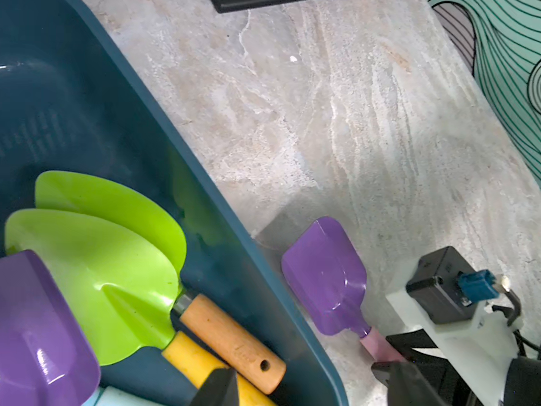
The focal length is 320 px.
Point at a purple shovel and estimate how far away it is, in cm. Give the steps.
Location: (325, 273)
Opposite edges: (303, 233), (374, 359)
Apparent size = √((374 - 303)² + (359 - 233)²) = 145 px
Real size ≈ 12.6 cm
Depth = focal length · real size / apparent size = 320 · 12.6 / 145 = 27.8 cm
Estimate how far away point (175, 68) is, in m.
0.283
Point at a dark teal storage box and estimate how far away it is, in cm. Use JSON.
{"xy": [2, 91], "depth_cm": 21.5}
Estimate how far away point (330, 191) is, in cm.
32.7
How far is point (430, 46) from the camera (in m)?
0.494
